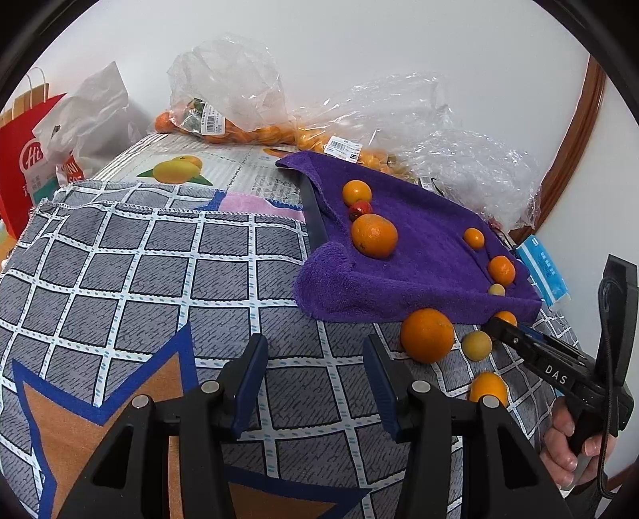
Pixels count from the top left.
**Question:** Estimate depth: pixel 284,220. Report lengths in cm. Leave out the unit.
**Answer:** 21.4

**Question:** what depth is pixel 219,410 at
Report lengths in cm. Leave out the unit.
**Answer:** 6.8

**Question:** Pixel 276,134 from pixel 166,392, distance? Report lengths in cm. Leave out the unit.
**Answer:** 38.3

